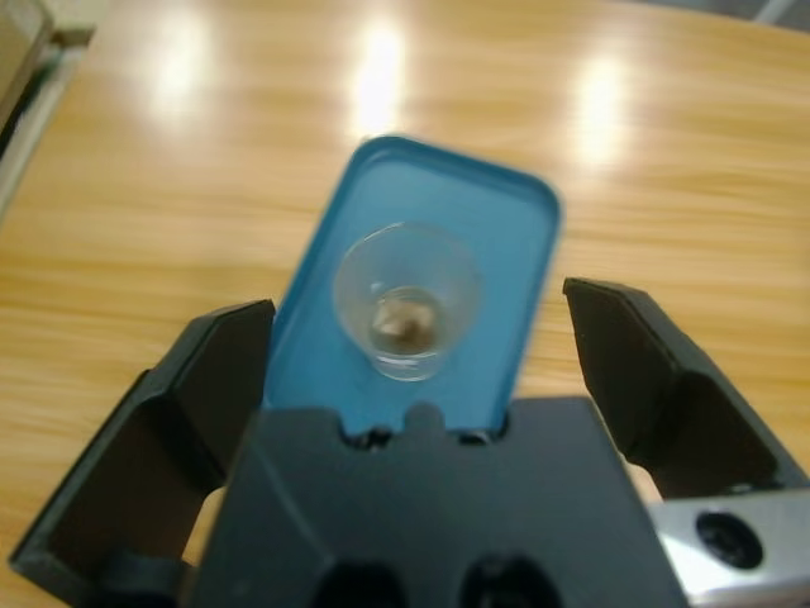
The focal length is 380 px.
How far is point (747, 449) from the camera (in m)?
0.062
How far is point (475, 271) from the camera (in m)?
0.265
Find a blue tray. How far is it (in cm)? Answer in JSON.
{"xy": [496, 208], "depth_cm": 28.8}
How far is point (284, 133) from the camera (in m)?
0.308
